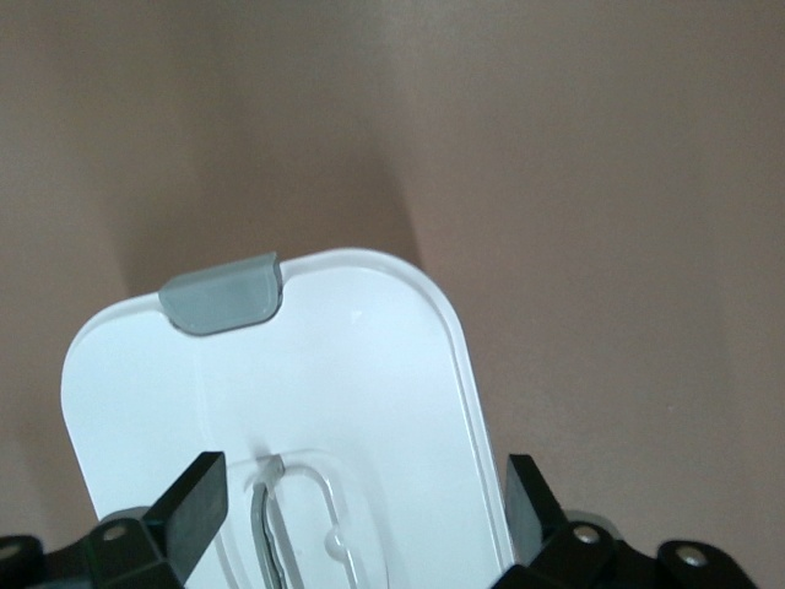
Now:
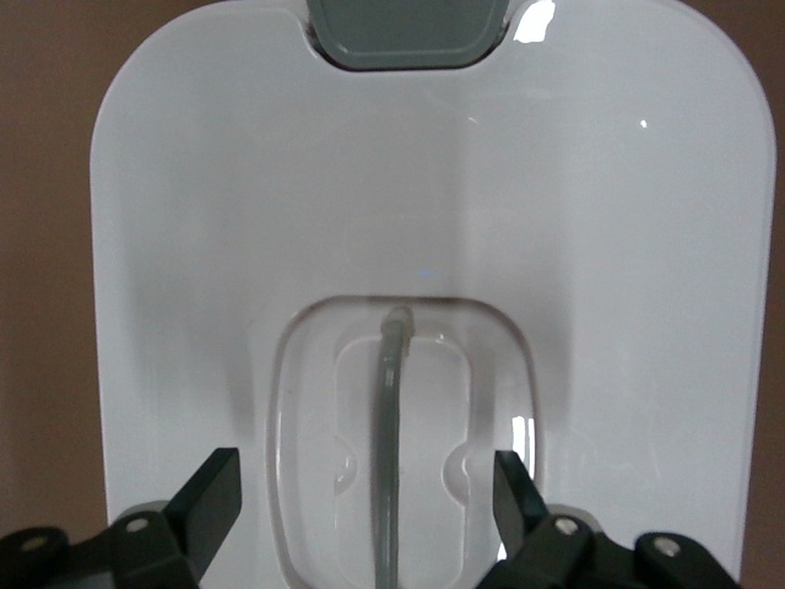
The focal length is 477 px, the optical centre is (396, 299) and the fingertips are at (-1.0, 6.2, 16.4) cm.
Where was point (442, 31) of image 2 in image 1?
[245, 307]
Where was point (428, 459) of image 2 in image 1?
[314, 541]
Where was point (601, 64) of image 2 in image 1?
[340, 304]
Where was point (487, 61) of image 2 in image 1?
[277, 316]
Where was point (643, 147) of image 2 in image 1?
[381, 344]
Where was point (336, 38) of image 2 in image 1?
[188, 323]
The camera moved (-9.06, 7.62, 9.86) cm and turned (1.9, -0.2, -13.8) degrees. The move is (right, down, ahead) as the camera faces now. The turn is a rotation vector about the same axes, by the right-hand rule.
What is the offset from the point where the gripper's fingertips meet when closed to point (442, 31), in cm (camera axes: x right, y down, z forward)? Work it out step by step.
In image 1: (245, 307)
Lens distortion: small
Without the rotation = (245, 307) rotated by (-1.9, 0.2, 13.8) degrees = (247, 287)
Parallax in y = 287 − 31 = 256 px
Pixels from centre = 287 − 299 = -12 px
Depth = (focal length × move down − pixels from centre × move ahead) ÷ parallax = (477 × 7.62 − (-12) × 9.86) ÷ 256 = (3634.74 − (-118.32)) ÷ 256 = 3753.06 ÷ 256 = 14.7 cm
Right of the camera = (x − centre x) × depth ÷ focal length = (442 − 396) × 14.7 ÷ 477 = 1.4 cm
Down from the camera = (y − centre y) × depth ÷ focal length = (31 − 299) × 14.7 ÷ 477 = -8.3 cm
From the fingertips = (right, down, depth) − fingertips = (1.4, -8.3, 14.7) − (-1.0, 6.2, 16.4) = (2.4, -14.5, -1.7) cm
Would closing now pinch that exact spot? no
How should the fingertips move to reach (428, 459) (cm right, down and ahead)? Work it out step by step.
In image 1: (314, 541)
Lens distortion: small
Without the rotation = (314, 541) rotated by (-1.9, 0.2, 13.8) degrees = (256, 534)
Parallax in x = 256 − 428 = -172 px
Pixels from centre = 256 − 396 = -140 px
Depth = (focal length × move right − pixels from centre × move ahead) ÷ parallax = (477 × (-9.06) − (-140) × 9.86) ÷ (-172) = (-4321.62 − (-1380.4)) ÷ (-172) = -2941.22 ÷ (-172) = 17.1 cm
Right of the camera = (x − centre x) × depth ÷ focal length = (428 − 396) × 17.1 ÷ 477 = 1.1 cm
Down from the camera = (y − centre y) × depth ÷ focal length = (459 − 299) × 17.1 ÷ 477 = 5.7 cm
From the fingertips = (right, down, depth) − fingertips = (1.1, 5.7, 17.1) − (-1.0, 6.2, 16.4) = (2.1, -0.5, 0.7) cm
Would closing now pinch that exact spot? maybe
